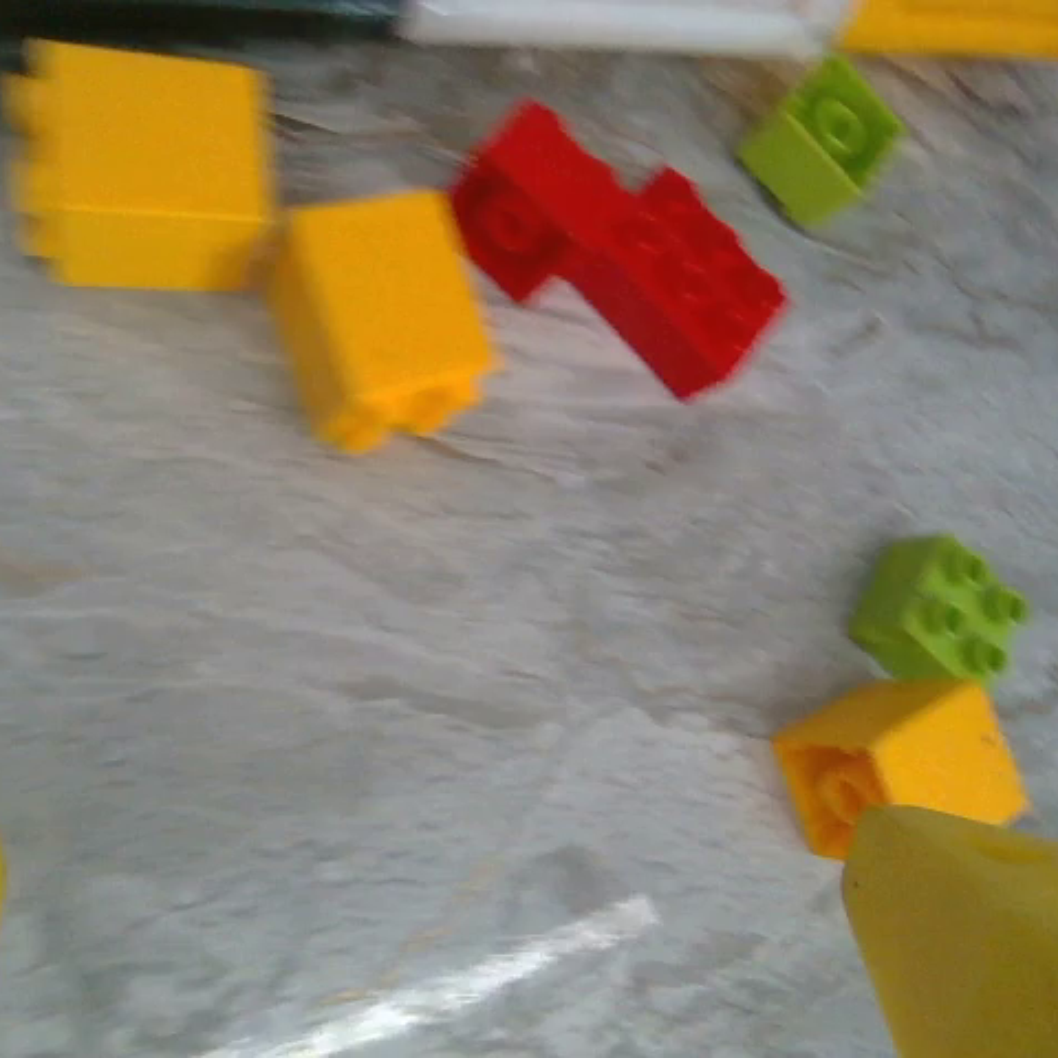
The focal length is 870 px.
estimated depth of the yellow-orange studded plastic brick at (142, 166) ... 151mm
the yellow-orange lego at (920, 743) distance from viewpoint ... 191mm
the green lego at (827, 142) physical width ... 37mm
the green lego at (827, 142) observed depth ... 229mm
